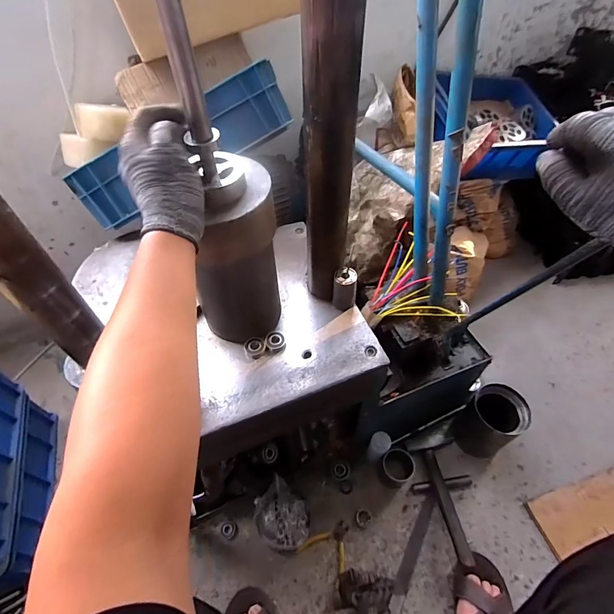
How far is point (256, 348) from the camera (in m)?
0.592
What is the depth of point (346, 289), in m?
0.611
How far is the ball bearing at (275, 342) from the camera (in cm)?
61.0
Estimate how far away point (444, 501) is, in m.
0.816
